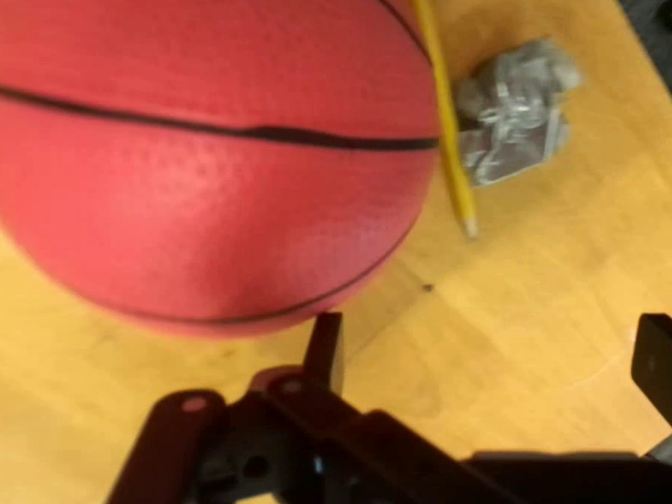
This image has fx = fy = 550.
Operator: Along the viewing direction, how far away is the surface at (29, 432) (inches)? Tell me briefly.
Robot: From the lens, the surface at (29, 432) is about 10.7 in away.
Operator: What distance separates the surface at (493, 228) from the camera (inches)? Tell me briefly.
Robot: The distance from the camera to the surface at (493, 228) is 10.2 in.
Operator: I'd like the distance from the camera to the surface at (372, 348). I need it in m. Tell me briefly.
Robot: Measured from the camera, the surface at (372, 348) is 0.282 m away.
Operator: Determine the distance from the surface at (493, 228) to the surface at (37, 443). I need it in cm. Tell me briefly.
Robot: distance from the surface at (493, 228) to the surface at (37, 443) is roughly 24.2 cm
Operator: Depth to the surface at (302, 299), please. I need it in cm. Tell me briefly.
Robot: The surface at (302, 299) sits 14.3 cm from the camera.
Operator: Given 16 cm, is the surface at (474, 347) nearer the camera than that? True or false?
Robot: false
